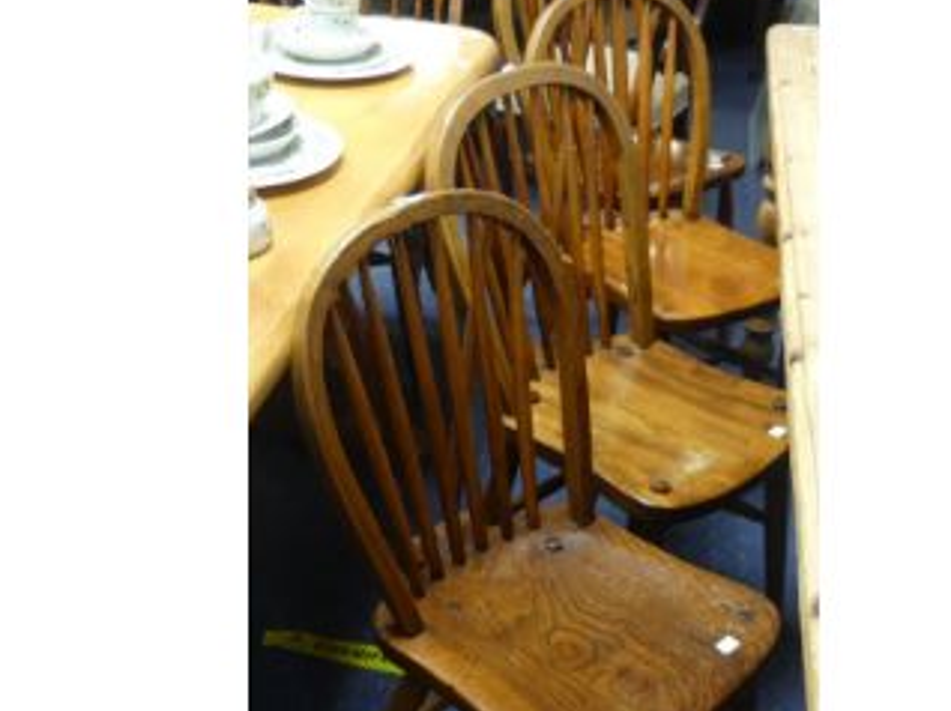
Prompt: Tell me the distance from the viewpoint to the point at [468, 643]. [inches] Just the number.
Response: 66.3

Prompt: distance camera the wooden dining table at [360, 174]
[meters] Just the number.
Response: 1.933

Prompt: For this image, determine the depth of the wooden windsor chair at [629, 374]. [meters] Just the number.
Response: 2.109

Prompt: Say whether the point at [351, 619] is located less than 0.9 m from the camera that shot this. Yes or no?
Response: no

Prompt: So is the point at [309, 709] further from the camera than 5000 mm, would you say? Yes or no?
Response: no

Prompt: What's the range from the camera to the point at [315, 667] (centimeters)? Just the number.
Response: 217.7

